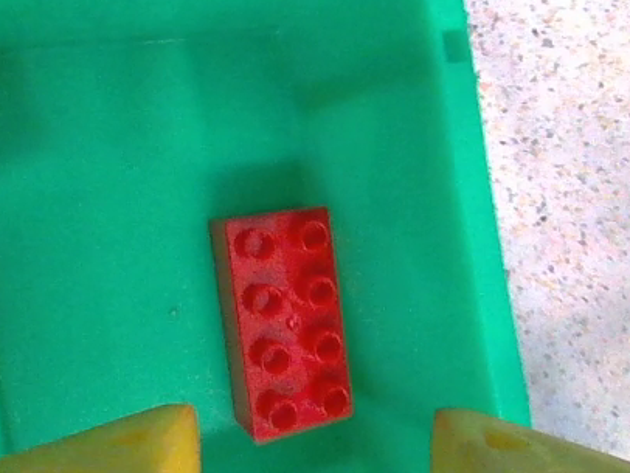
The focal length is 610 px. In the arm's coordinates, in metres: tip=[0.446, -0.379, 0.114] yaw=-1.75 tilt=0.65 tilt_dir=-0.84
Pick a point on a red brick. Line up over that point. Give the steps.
Red brick: pixel (284, 323)
Going straight down, the gripper lands at: (181, 340)
Offset right in the picture: about 0.025 m
Offset up in the picture: about 0.007 m
Picture right, in the arm's axes = (cos(yaw), sin(yaw)) = (cos(-1.75), sin(-1.75)) = (-0.178, -0.984)
Picture up, in the arm's axes = (-sin(yaw), cos(yaw)) = (0.984, -0.178)
Move = offset right * picture right + offset up * picture up = 0.025 * (-0.178, -0.984) + 0.007 * (0.984, -0.178) = (0.002, -0.026) m
New position = tip + move = (0.446, -0.379) + (0.002, -0.026) = (0.448, -0.405) m
Length of the move = sqrt(0.002^2 + (-0.026)^2) = 0.026 m
Lined up already (within 0.02 m)? 0.026 >= 0.02, so no
